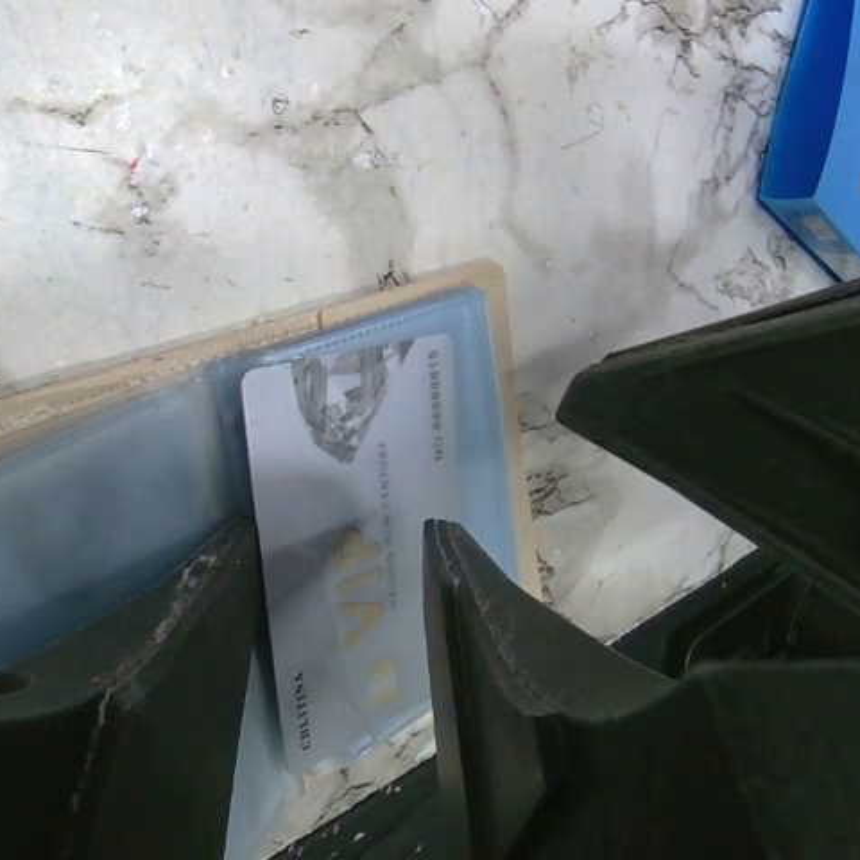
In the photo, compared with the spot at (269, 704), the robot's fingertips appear higher.
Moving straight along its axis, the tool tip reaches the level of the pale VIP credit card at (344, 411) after 0.02 metres.
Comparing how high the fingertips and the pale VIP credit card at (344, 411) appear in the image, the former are lower.
